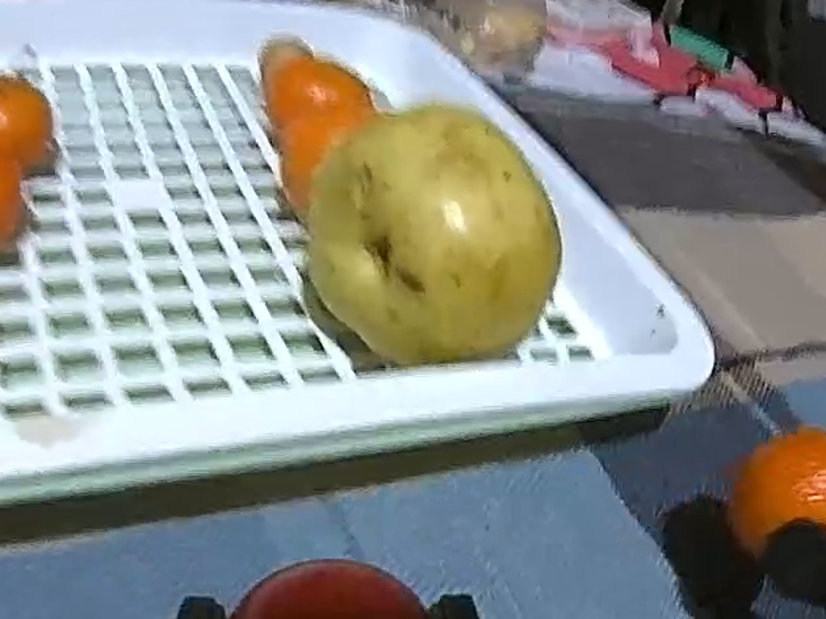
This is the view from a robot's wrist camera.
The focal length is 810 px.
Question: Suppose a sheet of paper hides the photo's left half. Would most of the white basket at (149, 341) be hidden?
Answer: Yes

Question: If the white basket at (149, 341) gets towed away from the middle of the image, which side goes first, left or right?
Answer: Left

